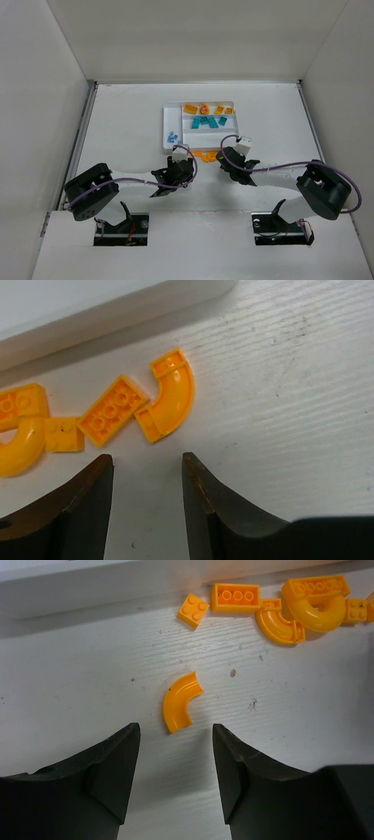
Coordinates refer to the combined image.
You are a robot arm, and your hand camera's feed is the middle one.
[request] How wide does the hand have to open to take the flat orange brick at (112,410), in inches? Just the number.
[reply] 0.7
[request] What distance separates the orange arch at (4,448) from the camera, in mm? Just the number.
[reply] 160
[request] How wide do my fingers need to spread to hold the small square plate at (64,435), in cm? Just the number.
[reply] 1.8
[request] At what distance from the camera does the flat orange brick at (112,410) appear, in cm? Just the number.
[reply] 15.4
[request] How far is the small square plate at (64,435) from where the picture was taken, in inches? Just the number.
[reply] 6.2
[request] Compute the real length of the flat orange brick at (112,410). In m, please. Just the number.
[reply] 0.033
